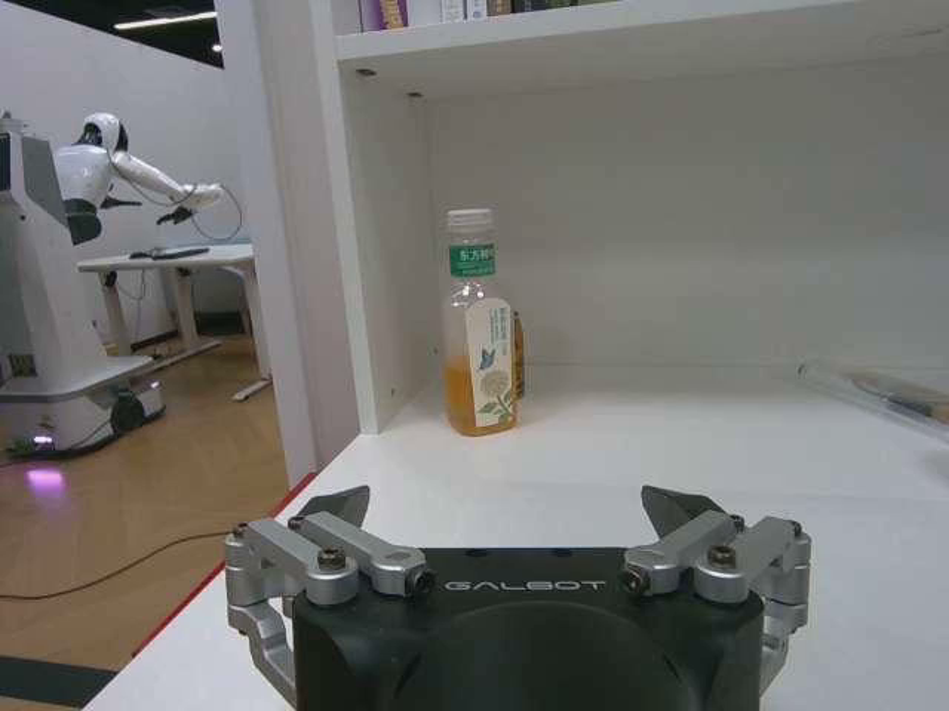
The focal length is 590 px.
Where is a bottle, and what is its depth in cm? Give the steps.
Pixel: (476, 314)
Edge pixels: (472, 209), (482, 434)
Apparent size = √((482 − 472)² + (434 − 209)²) = 225 px
True size ≈ 20.2 cm
Depth = focal length × true size / apparent size = 590 × 20.2 / 225 = 53.0 cm
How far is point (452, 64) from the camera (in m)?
0.505
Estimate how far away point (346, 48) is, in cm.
46.4
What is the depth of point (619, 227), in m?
0.686
